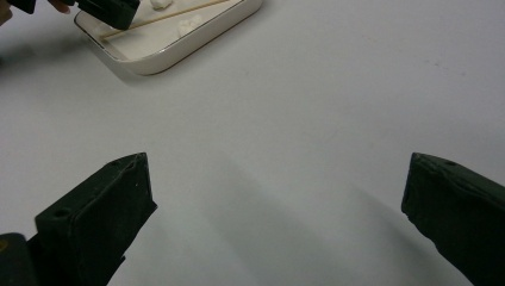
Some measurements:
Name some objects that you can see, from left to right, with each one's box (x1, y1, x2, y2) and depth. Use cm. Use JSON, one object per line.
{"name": "white enamel tray", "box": [75, 0, 262, 75], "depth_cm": 22.4}
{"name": "white cotton ball", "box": [177, 14, 202, 37], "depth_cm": 20.8}

